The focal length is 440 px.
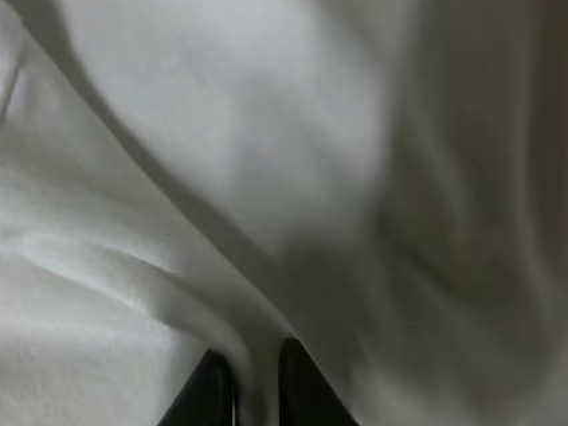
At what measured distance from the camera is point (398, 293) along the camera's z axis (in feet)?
0.37

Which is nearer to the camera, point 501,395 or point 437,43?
point 437,43

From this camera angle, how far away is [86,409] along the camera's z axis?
0.10m

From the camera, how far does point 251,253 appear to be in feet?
0.34

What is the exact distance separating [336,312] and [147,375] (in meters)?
0.05

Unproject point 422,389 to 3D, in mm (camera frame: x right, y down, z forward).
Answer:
(37, 48, 120)

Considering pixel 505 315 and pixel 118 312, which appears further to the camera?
pixel 505 315

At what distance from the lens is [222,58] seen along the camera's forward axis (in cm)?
9.2

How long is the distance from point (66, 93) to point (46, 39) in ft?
0.04

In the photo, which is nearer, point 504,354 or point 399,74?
point 399,74

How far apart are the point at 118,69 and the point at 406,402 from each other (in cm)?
11.1

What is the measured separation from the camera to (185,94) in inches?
3.66

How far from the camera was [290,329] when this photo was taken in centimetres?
10.5

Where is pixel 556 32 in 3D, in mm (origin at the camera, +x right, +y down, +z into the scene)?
(63, -41, 105)

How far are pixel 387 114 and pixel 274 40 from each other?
3.0cm

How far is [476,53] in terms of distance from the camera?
4.06 inches

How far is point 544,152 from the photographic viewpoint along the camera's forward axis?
4.45 inches

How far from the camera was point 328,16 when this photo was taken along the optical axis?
95mm

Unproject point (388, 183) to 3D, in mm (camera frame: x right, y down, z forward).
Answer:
(25, -7, 106)

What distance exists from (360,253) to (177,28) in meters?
0.07

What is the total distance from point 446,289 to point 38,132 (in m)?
0.10
